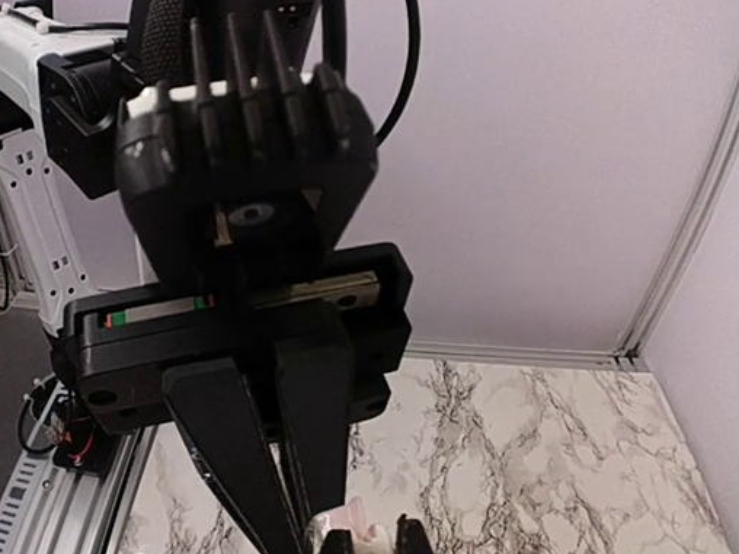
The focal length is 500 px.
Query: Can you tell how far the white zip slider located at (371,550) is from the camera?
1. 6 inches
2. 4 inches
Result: 2
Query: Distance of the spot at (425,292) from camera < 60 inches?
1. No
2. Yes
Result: 2
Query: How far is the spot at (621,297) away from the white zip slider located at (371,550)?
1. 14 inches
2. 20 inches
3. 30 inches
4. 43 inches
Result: 3
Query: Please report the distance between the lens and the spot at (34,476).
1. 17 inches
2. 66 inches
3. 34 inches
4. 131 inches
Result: 1
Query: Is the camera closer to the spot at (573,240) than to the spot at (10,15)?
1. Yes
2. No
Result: 2
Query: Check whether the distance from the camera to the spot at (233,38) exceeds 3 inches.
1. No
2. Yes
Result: 1
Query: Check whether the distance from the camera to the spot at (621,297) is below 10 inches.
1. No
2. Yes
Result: 1
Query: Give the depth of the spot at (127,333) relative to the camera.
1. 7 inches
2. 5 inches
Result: 2
